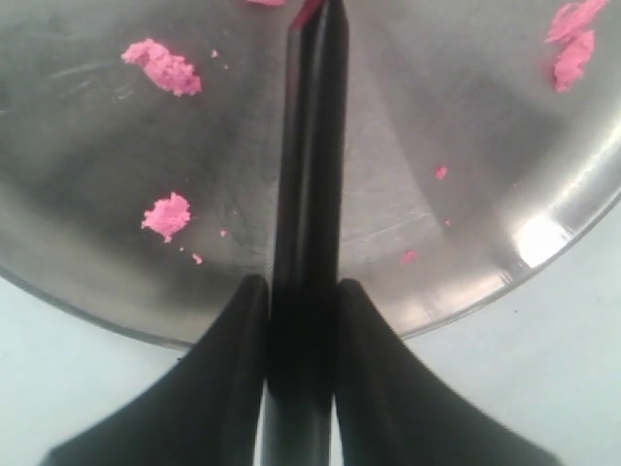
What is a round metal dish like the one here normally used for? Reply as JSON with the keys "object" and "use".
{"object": "round metal dish", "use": "holding or serving food and other items"}
Check whether the distance from the camera to the point near (313, 146) exceeds 6.7 cm.
yes
How far off is point (81, 56) from whoever took this picture? Tell me briefly.
Looking through the camera, point (81, 56) is about 13.6 cm away.
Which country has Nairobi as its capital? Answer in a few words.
Kenya
Estimate how far from the lens point (573, 348) is. Tell me briefly.
The range from the camera to point (573, 348) is 21.9 cm.
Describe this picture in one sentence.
A long dark object held between black gripper fingers extends over a round, shiny metal dish scattered with crumbly pink pieces, on a pale surface.
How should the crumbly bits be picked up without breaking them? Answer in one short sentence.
Pinch each piece lightly, since squeezing hard could crumble it further.
Quick check: how far is the point near (313, 146) from point (56, 100)? Use a full sentence.
Going straight from the point near (313, 146) to point (56, 100) covers 7.9 cm.
